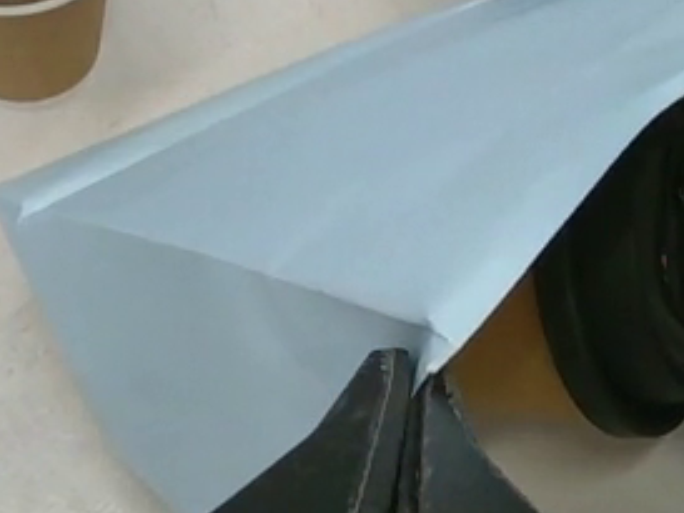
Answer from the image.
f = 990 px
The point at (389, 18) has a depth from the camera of 51.0 cm.
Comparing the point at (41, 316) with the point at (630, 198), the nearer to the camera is the point at (630, 198).
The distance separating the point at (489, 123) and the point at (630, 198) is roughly 6.0 cm.
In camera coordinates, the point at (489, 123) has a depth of 16.7 cm.
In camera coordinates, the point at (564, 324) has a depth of 22.2 cm.
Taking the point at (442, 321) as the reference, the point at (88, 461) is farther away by 26.1 cm.
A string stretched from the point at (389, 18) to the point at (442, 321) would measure 39.6 cm.
